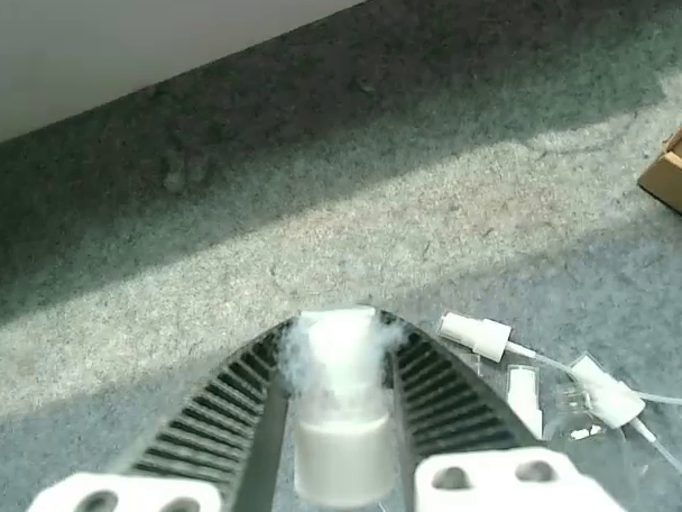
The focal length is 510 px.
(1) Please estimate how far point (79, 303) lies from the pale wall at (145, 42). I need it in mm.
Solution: 195mm or so.
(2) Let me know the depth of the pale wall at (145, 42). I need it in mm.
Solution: 368mm or so.
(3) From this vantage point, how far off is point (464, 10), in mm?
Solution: It's 390mm away.
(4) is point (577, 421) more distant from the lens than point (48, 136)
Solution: No
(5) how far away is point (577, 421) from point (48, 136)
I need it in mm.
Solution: The distance is about 432mm.
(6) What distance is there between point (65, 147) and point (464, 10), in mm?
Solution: I'd say 329mm.
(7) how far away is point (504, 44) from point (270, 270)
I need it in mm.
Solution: Looks like 239mm.
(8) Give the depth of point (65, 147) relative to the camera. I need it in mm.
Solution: I'd estimate 399mm.
